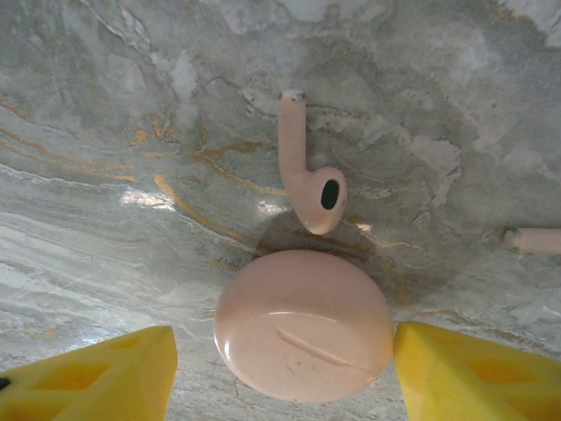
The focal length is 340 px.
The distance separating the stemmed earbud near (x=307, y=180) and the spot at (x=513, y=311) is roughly 7.6 centimeters.
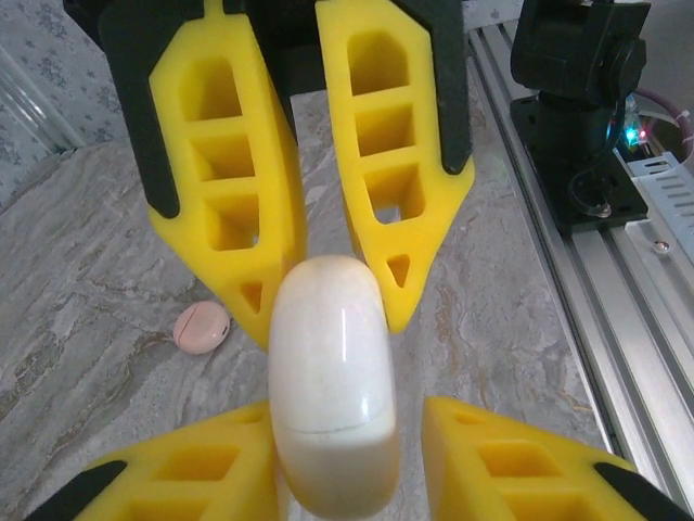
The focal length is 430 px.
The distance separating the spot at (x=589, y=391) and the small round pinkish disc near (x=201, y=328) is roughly 30.0 centimeters.
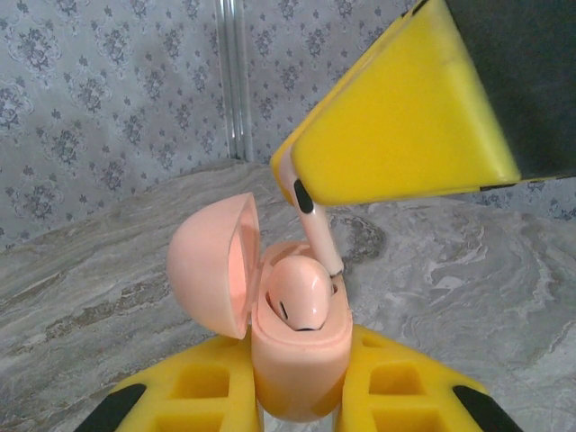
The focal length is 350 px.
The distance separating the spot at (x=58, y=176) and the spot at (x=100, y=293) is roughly 24.3 centimeters.
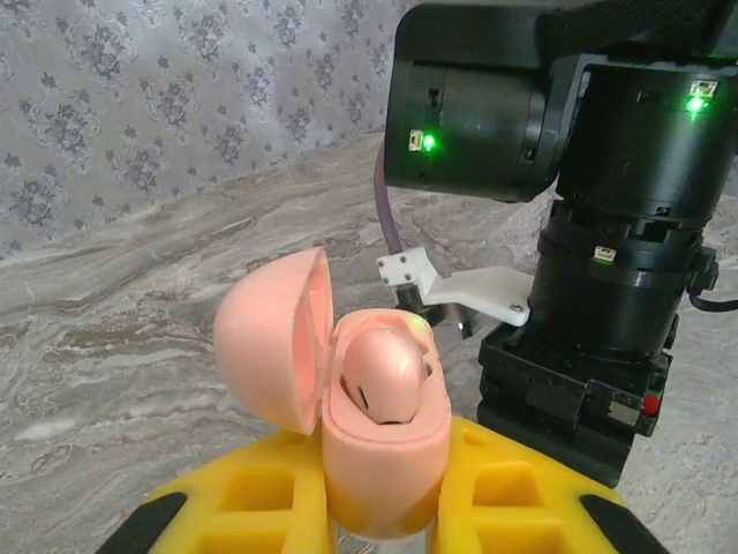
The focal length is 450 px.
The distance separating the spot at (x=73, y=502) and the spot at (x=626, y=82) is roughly 32.8 centimeters.
